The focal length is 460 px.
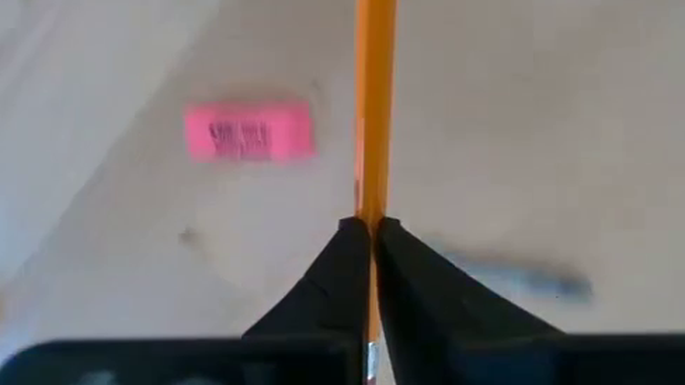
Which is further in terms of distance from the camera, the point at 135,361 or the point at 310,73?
the point at 310,73

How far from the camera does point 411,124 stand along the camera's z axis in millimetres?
167

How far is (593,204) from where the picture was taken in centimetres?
16.8

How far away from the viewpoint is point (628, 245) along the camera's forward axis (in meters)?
0.172

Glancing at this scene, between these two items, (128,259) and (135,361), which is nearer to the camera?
(135,361)

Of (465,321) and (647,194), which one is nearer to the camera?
(465,321)

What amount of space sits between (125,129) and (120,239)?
0.174ft

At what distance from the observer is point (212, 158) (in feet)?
0.582

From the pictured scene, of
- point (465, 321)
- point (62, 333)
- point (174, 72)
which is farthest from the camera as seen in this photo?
point (62, 333)

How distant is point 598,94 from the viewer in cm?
15.4

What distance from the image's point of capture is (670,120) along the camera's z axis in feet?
0.505

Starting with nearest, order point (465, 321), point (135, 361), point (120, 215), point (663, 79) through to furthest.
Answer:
point (135, 361), point (465, 321), point (663, 79), point (120, 215)

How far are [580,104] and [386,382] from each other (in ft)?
0.468

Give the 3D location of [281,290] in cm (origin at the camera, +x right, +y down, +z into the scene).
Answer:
(-2.7, 4.3, 20.3)

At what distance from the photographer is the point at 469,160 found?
16.9 cm

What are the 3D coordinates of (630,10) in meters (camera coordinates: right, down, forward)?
(0.092, -0.058, 0.144)

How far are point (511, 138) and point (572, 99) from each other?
0.023 metres

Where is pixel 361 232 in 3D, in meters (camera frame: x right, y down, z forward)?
(0.004, 0.009, 0.101)

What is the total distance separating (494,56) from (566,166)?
0.156 ft

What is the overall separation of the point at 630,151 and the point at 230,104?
0.146 meters

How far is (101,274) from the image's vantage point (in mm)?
216

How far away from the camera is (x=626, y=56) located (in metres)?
0.149

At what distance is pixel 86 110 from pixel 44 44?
30mm
